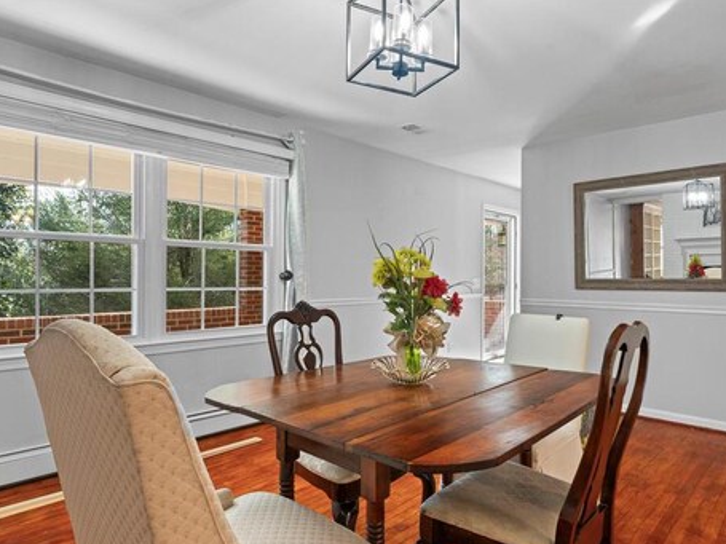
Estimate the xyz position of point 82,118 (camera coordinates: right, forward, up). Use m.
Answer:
(-1.58, 3.00, 0.87)

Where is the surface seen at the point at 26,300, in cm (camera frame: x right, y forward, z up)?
(-186, 294, -16)

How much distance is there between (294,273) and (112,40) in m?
1.86

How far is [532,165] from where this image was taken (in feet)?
15.1

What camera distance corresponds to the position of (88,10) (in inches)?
98.4

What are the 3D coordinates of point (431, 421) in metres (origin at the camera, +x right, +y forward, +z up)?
(0.20, 1.43, -0.44)

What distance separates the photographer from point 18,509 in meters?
2.54

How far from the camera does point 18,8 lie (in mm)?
2518

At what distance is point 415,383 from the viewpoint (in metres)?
1.89

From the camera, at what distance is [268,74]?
317 cm

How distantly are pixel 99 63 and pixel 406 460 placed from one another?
9.98ft

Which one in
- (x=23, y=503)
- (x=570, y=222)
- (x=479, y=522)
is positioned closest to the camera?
(x=479, y=522)

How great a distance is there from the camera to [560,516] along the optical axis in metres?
1.23

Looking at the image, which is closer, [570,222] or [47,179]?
[47,179]

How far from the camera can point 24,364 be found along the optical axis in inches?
113

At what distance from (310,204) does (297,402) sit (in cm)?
280

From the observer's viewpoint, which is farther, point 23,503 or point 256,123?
point 256,123

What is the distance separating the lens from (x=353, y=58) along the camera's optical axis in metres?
2.81

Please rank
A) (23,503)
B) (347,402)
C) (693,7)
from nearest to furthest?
(347,402) < (693,7) < (23,503)

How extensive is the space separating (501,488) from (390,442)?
51cm

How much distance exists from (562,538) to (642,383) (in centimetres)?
51

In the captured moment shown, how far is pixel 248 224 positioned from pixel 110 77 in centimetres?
129

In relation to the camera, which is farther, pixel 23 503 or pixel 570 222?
pixel 570 222
